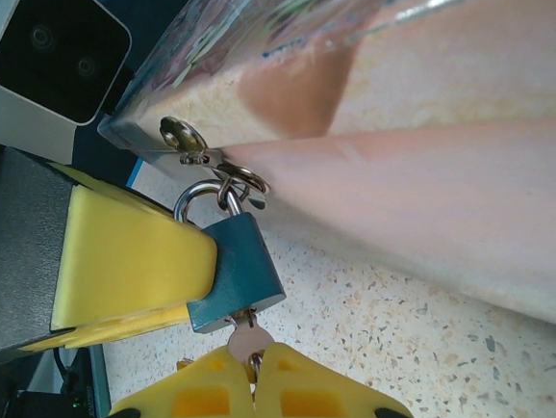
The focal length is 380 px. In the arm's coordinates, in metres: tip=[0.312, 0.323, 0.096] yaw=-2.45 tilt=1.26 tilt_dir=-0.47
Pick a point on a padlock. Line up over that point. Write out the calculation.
Padlock: pixel (246, 282)
Where the gripper would land: (432, 402)
Offset right in the image ≈ 0.009 m, after correcting for the viewing angle (in raw pixels, the point is left of the landing spot)
Offset up in the image ≈ 0.017 m
Image right, in the arm's axes = (cos(yaw), sin(yaw)) = (cos(-2.45), sin(-2.45)) = (-0.770, -0.638)
Image up, in the arm's axes = (-sin(yaw), cos(yaw)) = (0.638, -0.770)
Move = offset right × image right + offset up × image up = 0.009 × (-0.770, -0.638) + 0.017 × (0.638, -0.770) = (0.004, -0.019) m
Goal = tip + move = (0.312, 0.323) + (0.004, -0.019) = (0.316, 0.304) m
Length of the move = √(0.004² + (-0.019)²) = 0.019 m
Lined up to begin with (within 0.02 m)? 0.019 < 0.02, so yes
